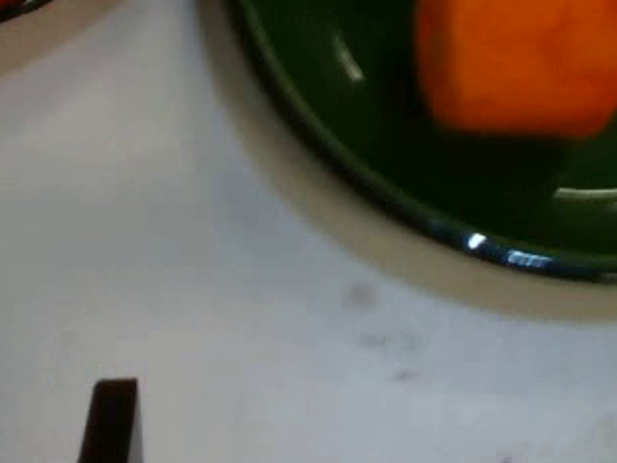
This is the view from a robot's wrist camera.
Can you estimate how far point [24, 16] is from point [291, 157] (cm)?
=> About 9.8 cm, straight-line.
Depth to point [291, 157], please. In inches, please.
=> It's roughly 14.6 in from the lens.
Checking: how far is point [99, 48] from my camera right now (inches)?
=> 14.9 in or so.
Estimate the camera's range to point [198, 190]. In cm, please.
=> About 36.6 cm from the camera.
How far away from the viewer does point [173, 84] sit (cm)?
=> Approximately 37.5 cm.
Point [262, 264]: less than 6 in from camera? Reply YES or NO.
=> NO
